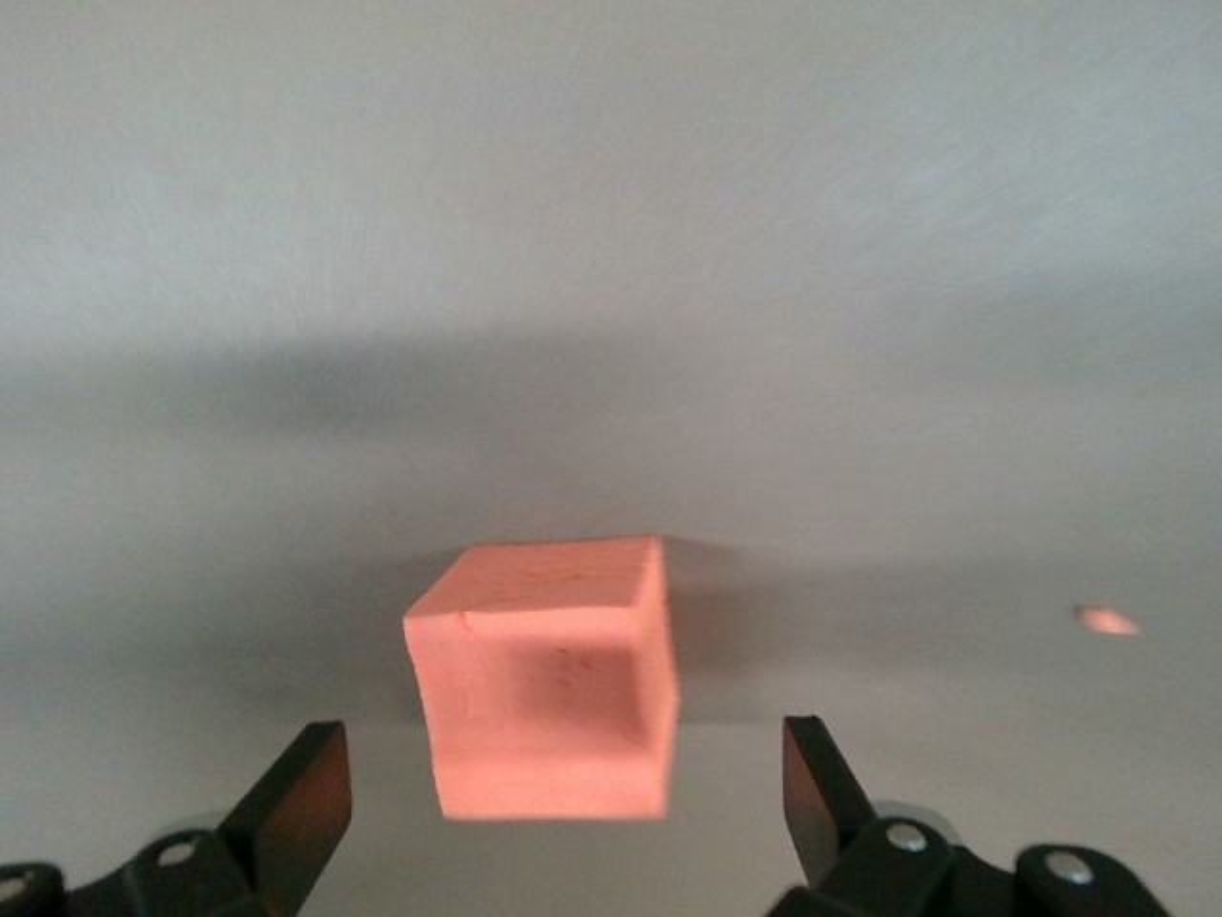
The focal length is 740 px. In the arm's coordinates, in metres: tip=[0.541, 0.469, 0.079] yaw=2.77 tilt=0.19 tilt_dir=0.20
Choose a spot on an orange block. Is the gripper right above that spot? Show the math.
Orange block: at (545, 677)
Spot straight below the gripper: (578, 701)
Error right in the image ≈ -0.008 m
Error up in the image ≈ 0.006 m
Image right, in the arm's axes = (cos(yaw), sin(yaw)) = (cos(2.77), sin(2.77)) = (-0.932, 0.363)
Image up, in the arm's axes = (-sin(yaw), cos(yaw)) = (-0.363, -0.932)
Move = error right × image right + error up × image up = -0.008 × (-0.932, 0.363) + 0.006 × (-0.363, -0.932) = (0.005, -0.008) m
Target = tip + move = (0.541, 0.469) + (0.005, -0.008) = (0.546, 0.461) m
Length of the move = √(0.005² + (-0.008)²) = 0.009 m
Lined up (within 0.02 m)? 0.009 < 0.02, so yes
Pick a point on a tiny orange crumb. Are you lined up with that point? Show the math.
Tiny orange crumb: at (1108, 621)
Spot straight below the gripper: (578, 701)
Error right in the image ≈ 0.149 m
Error up in the image ≈ -0.003 m
Image right, in the arm's axes = (cos(yaw), sin(yaw)) = (cos(2.77), sin(2.77)) = (-0.932, 0.363)
Image up, in the arm's axes = (-sin(yaw), cos(yaw)) = (-0.363, -0.932)
Move = error right × image right + error up × image up = 0.149 × (-0.932, 0.363) + (-0.003) × (-0.363, -0.932) = (-0.138, 0.057) m
Target = tip + move = (0.541, 0.469) + (-0.138, 0.057) = (0.403, 0.526) m
Length of the move = √((-0.138)² + 0.057²) = 0.149 m
Lined up (within 0.02 m)? 0.149 ≥ 0.02, so no
